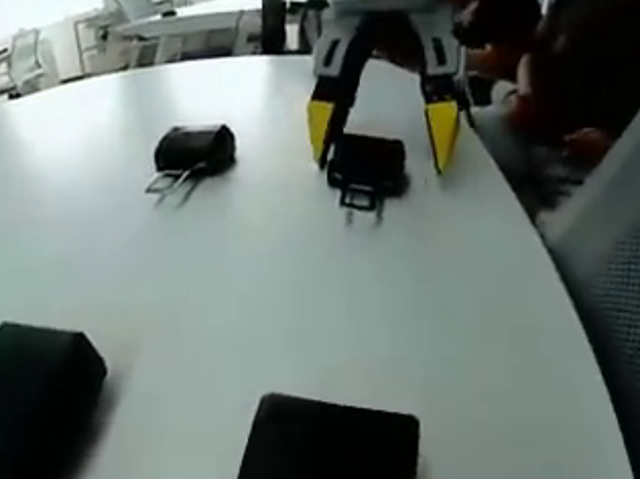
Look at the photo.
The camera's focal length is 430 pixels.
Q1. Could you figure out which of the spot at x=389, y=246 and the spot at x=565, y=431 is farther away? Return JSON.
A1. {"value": "spot at x=389, y=246"}

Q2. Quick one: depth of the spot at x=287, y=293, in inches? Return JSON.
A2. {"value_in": 7.6}

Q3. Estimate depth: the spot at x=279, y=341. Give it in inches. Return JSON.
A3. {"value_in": 6.7}

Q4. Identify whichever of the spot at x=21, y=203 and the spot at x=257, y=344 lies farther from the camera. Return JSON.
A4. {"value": "spot at x=21, y=203"}

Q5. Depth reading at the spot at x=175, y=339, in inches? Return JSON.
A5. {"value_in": 6.7}

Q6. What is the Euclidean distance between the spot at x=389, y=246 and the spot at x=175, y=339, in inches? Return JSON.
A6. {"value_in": 4.6}

